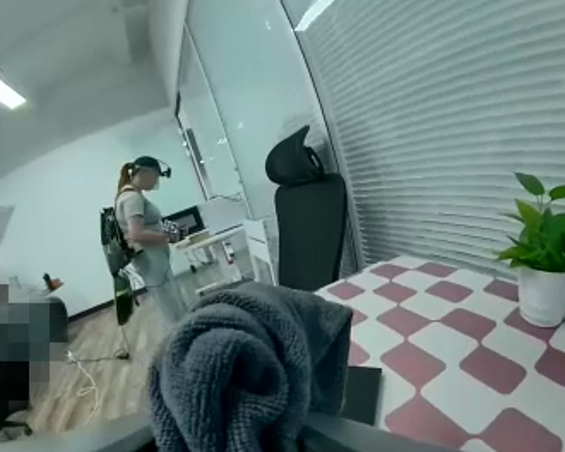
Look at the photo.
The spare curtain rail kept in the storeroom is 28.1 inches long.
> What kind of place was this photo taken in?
It looks like an office with a wood-look floor and glass partitions.
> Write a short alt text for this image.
A crumpled grey towel in front of the camera in an office, with a person standing at a desk in the background.
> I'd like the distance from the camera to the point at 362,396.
0.28 meters.
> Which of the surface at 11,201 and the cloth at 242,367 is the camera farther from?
The surface at 11,201.
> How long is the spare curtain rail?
28.1 inches
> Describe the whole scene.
A dark grey towel is bunched up close to the camera, beside a table with a pink and white checked covering and a potted plant. Behind it are a black office chair and a glass partition with blinds. Further back, a person wearing a cap and a backpack stands at a white desk.
